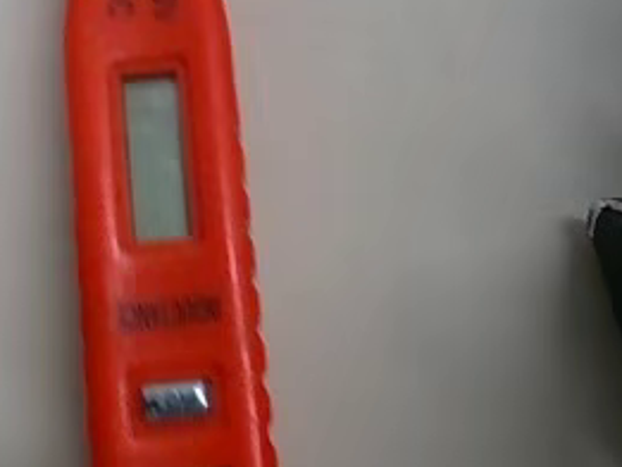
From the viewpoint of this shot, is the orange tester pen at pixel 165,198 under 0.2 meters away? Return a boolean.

True

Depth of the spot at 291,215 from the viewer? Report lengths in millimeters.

99 millimeters.

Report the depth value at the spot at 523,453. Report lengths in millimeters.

97 millimeters.

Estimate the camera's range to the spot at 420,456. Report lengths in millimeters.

96 millimeters.

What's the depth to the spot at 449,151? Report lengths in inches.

4.1 inches.

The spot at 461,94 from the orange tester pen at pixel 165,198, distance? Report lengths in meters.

0.036 meters.

